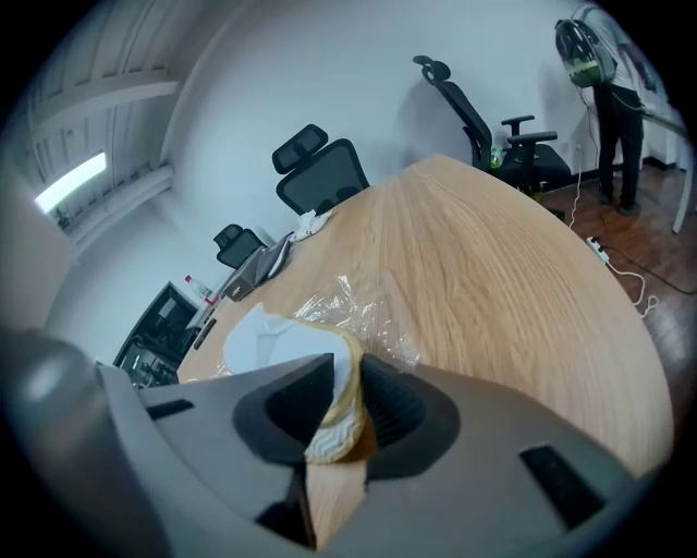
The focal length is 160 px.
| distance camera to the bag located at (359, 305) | 7.2 in |
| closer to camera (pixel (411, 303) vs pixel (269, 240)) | pixel (411, 303) |
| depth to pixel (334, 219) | 20.2 in |
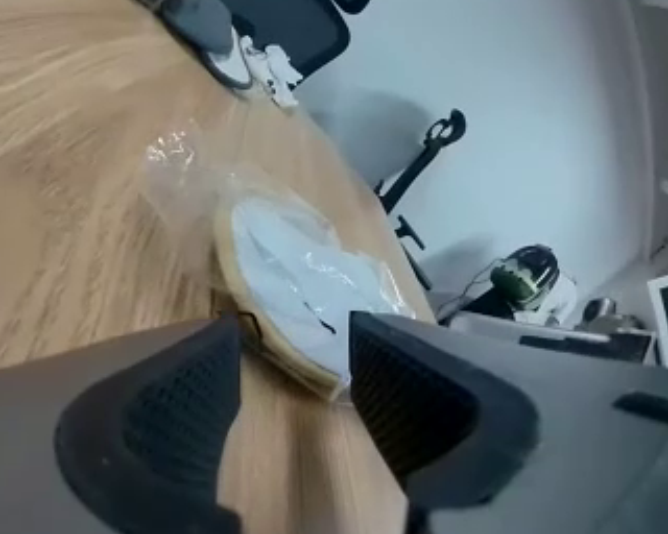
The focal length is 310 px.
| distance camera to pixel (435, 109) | 59.8 in |
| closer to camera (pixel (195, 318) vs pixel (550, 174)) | pixel (195, 318) |
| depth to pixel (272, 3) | 28.0 in |
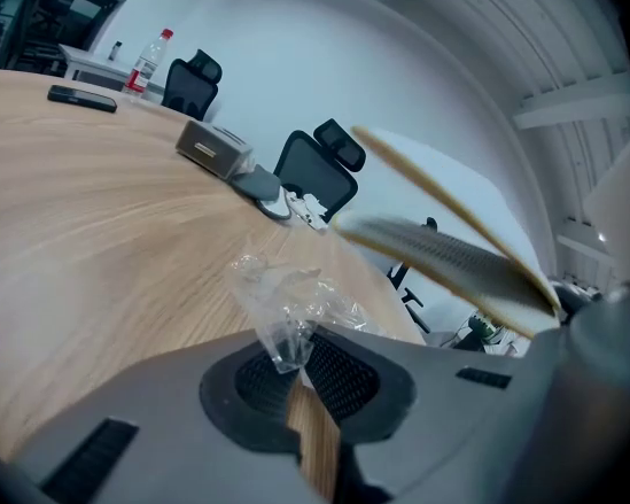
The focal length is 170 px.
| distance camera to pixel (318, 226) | 21.0 in |
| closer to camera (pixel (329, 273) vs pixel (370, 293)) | pixel (329, 273) |
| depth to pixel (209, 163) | 10.3 in |
